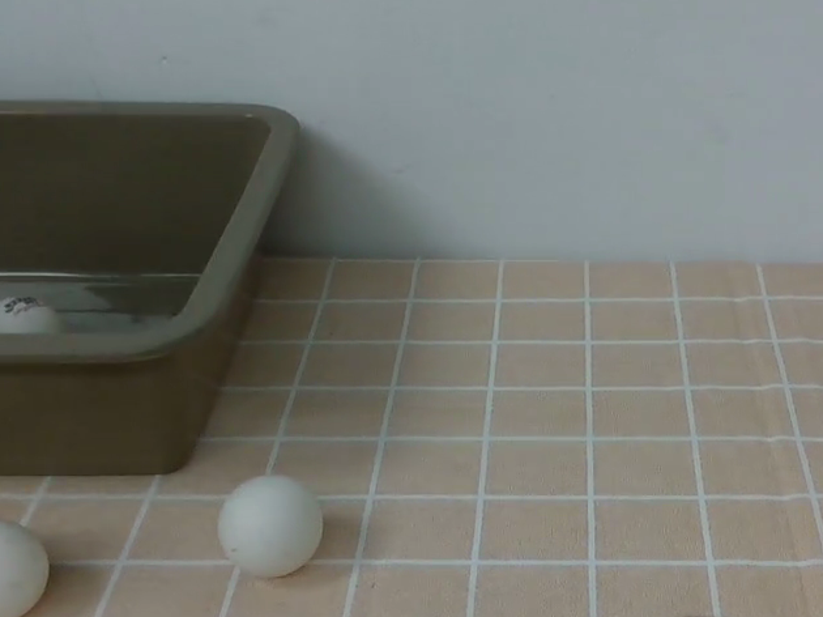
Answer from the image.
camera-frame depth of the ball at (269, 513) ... 46 centimeters
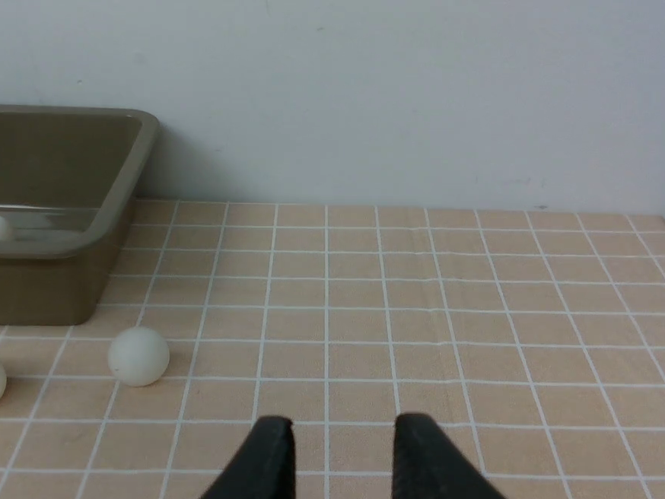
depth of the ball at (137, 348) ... 46 centimeters
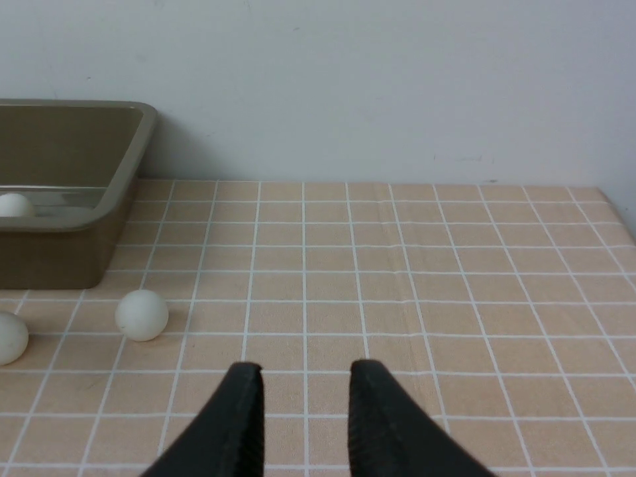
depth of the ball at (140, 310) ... 46 centimeters
